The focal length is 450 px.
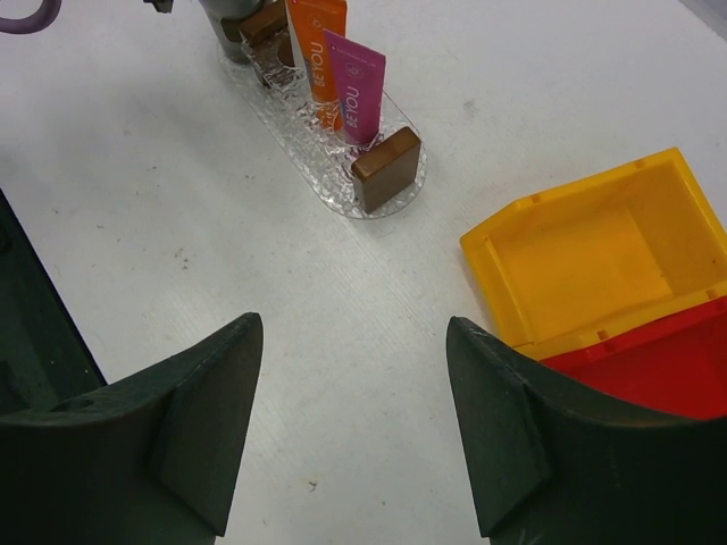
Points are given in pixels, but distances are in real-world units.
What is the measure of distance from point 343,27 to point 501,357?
287 millimetres

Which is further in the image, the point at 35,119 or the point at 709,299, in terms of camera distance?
the point at 35,119

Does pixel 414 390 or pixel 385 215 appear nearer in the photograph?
pixel 414 390

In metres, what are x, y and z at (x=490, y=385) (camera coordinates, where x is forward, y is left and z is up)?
(0.103, -0.030, -0.026)

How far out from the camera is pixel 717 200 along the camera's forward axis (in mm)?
422

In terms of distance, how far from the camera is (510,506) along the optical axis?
8.9cm

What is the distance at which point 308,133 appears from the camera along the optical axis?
0.448 meters

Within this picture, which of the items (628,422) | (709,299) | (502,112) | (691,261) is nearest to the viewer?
(628,422)

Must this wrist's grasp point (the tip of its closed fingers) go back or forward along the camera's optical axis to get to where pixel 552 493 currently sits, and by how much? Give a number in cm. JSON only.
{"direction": "back", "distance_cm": 7.8}

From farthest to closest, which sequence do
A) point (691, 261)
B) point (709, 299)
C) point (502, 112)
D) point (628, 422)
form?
point (502, 112)
point (691, 261)
point (709, 299)
point (628, 422)

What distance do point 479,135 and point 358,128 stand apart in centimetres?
15.2

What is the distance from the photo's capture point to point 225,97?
471mm

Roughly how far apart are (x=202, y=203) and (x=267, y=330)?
0.145 metres

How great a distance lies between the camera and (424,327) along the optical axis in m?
0.406

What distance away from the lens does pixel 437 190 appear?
1.431 ft

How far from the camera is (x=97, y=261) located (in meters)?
0.434

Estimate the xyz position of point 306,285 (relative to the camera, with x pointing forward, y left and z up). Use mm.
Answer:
(419, 51, -14)

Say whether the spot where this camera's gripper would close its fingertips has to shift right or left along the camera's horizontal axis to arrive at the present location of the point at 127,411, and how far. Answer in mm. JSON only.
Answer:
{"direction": "left", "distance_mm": 33}

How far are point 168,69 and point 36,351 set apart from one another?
0.316m

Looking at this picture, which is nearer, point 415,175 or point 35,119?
point 415,175

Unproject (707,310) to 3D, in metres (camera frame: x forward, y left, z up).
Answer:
(0.321, -0.251, -0.029)

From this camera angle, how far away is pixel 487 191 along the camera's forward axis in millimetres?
434

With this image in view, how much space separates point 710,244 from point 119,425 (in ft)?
1.359

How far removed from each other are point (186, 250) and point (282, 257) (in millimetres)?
94

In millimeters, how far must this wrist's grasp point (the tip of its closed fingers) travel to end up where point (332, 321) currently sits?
263

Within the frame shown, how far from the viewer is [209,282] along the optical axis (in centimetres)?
42.4

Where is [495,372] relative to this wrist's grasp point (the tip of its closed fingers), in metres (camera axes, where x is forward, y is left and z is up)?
(-0.052, -0.032, -0.004)
